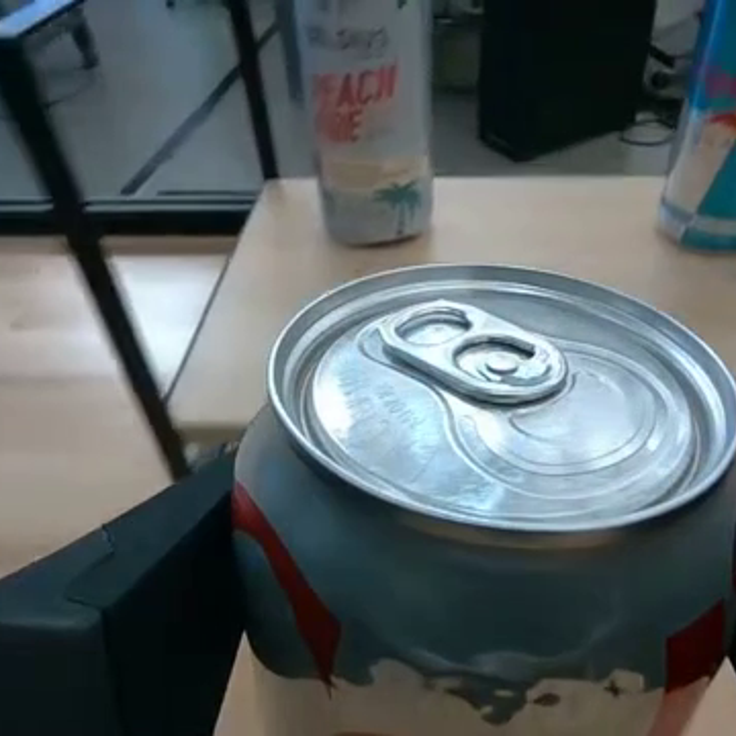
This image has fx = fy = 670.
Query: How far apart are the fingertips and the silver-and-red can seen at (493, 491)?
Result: 45 mm
